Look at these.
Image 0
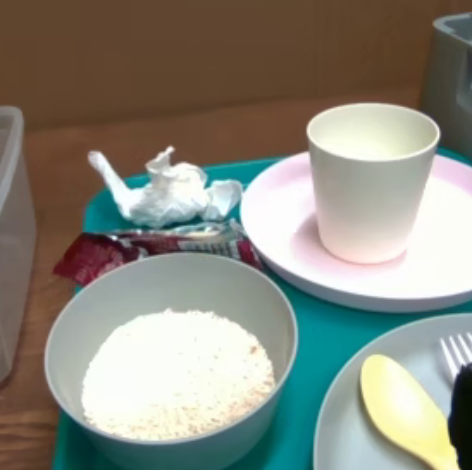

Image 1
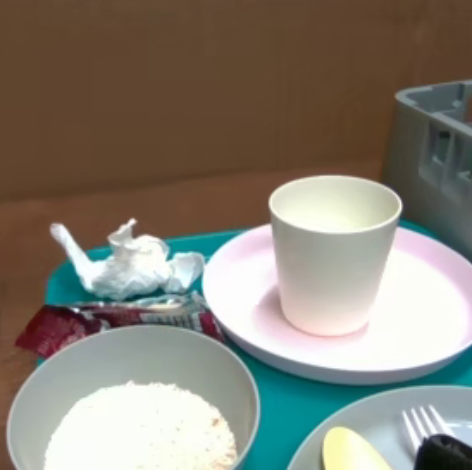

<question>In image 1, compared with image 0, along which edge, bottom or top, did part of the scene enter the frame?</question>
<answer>Top.</answer>
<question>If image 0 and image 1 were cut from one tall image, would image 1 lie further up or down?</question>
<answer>Up.</answer>
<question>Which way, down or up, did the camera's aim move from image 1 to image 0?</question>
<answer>Down.</answer>
